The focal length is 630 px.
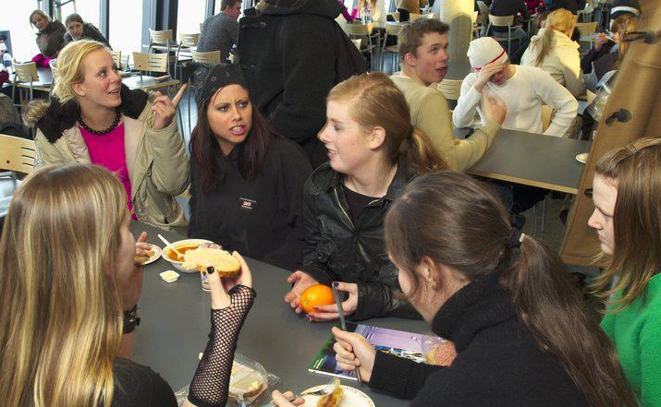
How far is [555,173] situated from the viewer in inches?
126

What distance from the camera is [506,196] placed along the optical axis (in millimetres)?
4218

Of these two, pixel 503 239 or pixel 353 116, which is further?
pixel 353 116

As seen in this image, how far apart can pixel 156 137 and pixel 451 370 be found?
1.89 meters

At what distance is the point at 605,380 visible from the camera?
1058 mm

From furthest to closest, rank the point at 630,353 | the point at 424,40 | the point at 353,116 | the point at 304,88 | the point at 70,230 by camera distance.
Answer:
the point at 424,40, the point at 304,88, the point at 353,116, the point at 630,353, the point at 70,230

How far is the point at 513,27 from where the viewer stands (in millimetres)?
10270

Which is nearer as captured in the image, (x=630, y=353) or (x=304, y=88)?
(x=630, y=353)

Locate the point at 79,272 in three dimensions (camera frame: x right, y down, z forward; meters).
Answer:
(-0.44, 0.12, 1.08)

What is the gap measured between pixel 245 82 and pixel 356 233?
801mm

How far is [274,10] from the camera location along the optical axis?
8.58ft

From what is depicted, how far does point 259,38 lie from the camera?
2731mm

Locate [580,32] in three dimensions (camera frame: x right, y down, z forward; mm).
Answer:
(3014, -2078, 7822)

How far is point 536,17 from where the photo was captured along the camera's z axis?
976 cm

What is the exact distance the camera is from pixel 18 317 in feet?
3.50

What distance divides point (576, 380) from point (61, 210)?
2.96ft

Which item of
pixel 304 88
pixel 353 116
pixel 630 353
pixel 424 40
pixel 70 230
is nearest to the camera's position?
pixel 70 230

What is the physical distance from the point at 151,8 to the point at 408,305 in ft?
26.6

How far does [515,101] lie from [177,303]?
2.77 m

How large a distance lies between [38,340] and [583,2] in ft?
42.7

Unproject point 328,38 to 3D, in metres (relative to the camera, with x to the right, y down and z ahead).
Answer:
(-0.01, -0.70, 2.65)

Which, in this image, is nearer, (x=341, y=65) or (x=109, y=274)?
(x=109, y=274)

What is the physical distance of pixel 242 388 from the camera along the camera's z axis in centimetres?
140
